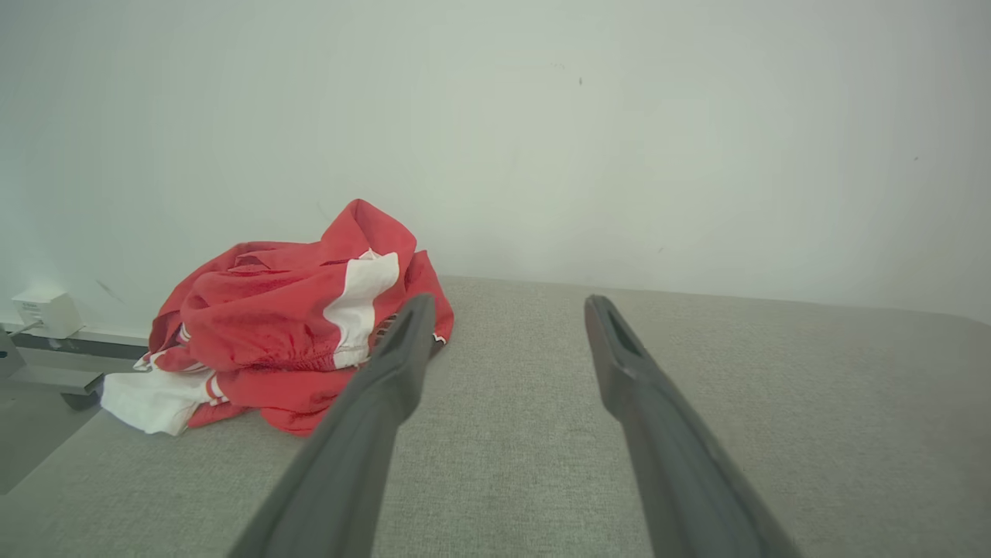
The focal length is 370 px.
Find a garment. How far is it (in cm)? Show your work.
Pixel: (266, 322)
Edges: (138, 427), (415, 243)
Size in pixels = √((415 − 138)² + (427 − 243)²) = 333 px
Actual size ≈ 23.6 cm
Distance = focal length × actual size ÷ size in pixels = 370 × 23.6 ÷ 333 = 26.2 cm
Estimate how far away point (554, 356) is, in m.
0.33
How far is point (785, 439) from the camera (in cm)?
26.7
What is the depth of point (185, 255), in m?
0.66
